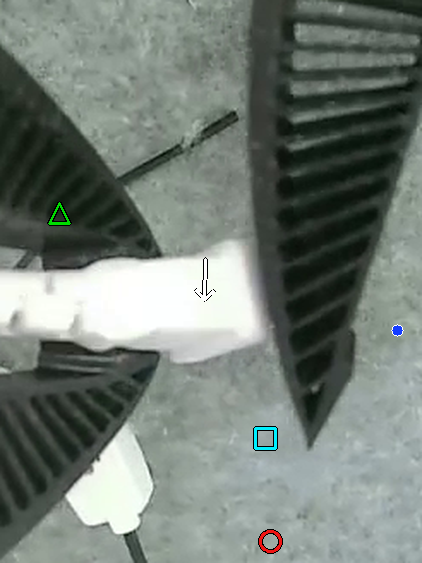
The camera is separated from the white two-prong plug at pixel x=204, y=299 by 4 inches.
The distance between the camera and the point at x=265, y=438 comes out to 12 inches.
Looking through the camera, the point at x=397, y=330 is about 11 inches away.
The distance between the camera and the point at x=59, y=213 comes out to 4 inches.
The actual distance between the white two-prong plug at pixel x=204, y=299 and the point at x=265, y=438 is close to 8 inches.
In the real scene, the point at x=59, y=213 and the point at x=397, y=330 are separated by 8 inches, point to point.
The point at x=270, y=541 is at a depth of 12 inches.
